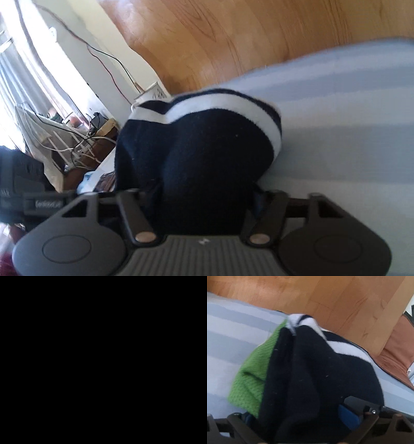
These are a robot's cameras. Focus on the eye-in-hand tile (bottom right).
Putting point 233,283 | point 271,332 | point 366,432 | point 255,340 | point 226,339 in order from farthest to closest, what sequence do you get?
1. point 233,283
2. point 271,332
3. point 255,340
4. point 226,339
5. point 366,432

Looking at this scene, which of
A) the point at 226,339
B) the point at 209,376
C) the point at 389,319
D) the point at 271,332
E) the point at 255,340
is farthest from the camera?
the point at 389,319

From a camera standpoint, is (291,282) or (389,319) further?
(389,319)

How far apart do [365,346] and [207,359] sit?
526 millimetres

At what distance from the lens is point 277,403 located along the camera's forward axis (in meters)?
0.108

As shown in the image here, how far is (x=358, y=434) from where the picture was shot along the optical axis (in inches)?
2.56

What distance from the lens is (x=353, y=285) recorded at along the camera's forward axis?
0.387m

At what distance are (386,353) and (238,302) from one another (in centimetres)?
59.2

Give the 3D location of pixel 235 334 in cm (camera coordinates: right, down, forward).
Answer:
(-13.1, -4.9, 21.6)

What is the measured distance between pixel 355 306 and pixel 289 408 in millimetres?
434

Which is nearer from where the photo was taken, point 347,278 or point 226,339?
point 226,339

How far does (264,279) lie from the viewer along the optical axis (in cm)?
34.2

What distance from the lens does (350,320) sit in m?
0.467

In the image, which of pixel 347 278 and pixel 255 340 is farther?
pixel 347 278

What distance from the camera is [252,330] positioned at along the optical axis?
0.249 m

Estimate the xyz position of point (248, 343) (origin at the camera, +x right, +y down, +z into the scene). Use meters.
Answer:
(-0.105, -0.031, 0.214)

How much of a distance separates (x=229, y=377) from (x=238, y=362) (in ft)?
0.099

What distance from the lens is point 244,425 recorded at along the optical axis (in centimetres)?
7.1

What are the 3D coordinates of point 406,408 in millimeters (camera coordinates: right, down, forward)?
(299, 138, 327)

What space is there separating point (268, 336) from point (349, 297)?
1.027 ft

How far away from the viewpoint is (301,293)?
1.281 ft

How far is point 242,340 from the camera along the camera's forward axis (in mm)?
212

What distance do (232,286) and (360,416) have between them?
0.458 meters
